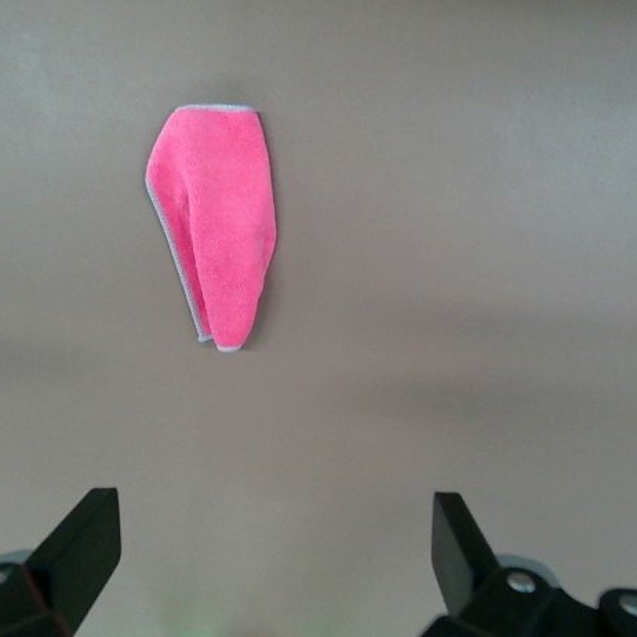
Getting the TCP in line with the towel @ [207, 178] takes 9.2 centimetres left and 14.4 centimetres up.
